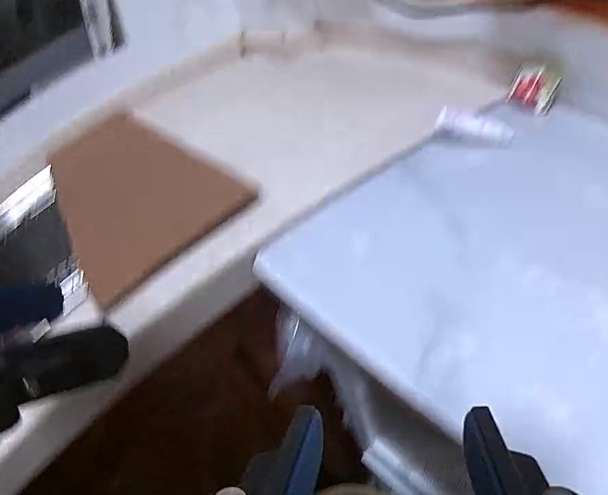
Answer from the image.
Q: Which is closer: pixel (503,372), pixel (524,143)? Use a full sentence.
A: Comparing how far pixel (503,372) and pixel (524,143) are from the camera, the nearer is pixel (503,372).
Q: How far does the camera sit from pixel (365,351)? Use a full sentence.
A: As far as I can tell, pixel (365,351) is 0.235m from the camera.
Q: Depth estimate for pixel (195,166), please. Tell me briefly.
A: The estimated depth of pixel (195,166) from the camera is 0.434m.
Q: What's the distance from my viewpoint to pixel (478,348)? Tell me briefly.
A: From the lens, pixel (478,348) is about 0.217m away.
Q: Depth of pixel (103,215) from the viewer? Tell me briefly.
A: Pixel (103,215) sits 0.419m from the camera.
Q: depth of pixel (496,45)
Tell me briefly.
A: From the lens, pixel (496,45) is about 0.452m away.
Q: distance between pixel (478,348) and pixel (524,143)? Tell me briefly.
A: Taking depth into account, pixel (478,348) and pixel (524,143) are 0.251m apart.
